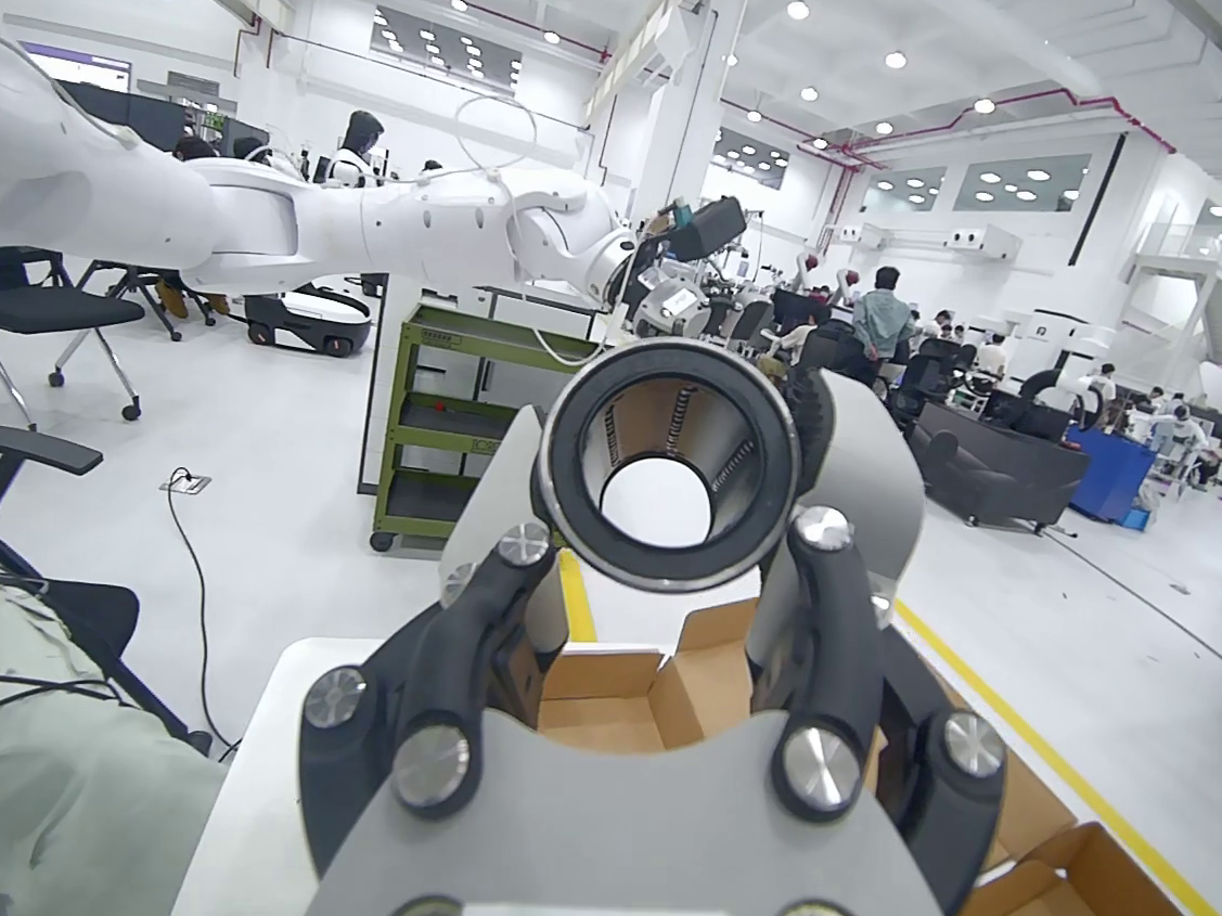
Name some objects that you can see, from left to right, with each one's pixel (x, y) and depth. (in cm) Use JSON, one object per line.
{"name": "green metal tool cart", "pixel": [461, 381], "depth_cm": 178.5}
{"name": "black office chair", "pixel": [926, 377], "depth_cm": 377.0}

